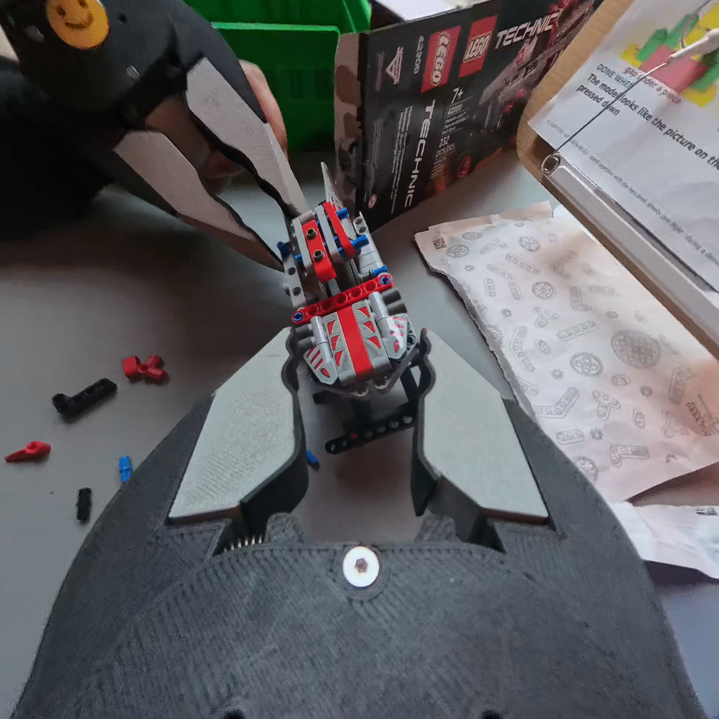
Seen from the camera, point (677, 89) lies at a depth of 191 mm.
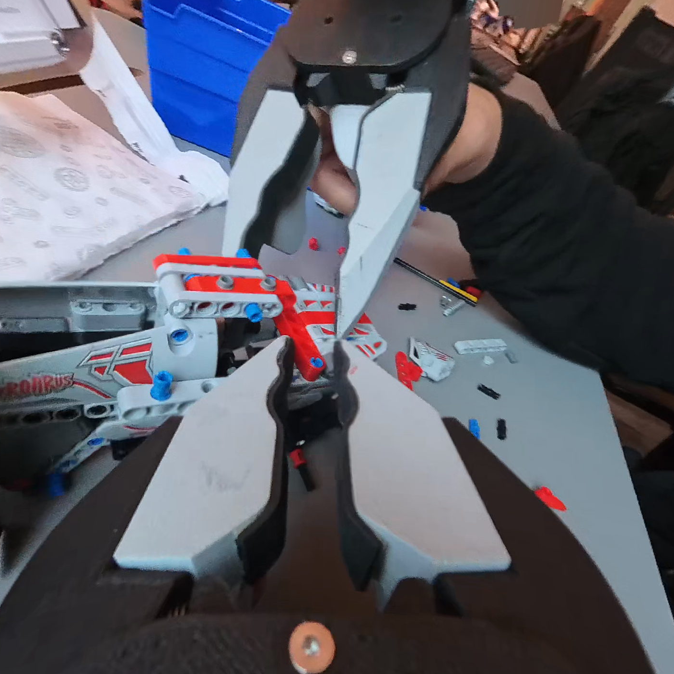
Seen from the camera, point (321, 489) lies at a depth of 187 mm.
